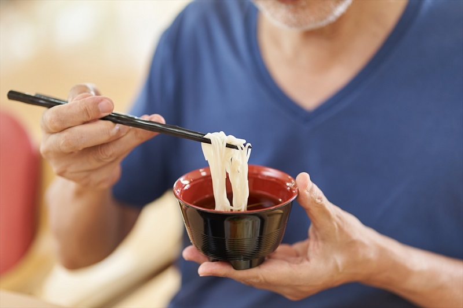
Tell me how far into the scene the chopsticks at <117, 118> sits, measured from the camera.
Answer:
67.3 cm
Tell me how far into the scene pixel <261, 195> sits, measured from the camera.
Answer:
68.7 cm
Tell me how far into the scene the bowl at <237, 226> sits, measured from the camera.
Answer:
60.1 cm
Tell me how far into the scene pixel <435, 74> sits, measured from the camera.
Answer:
77.1 cm
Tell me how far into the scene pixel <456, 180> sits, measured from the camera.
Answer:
75.6 cm
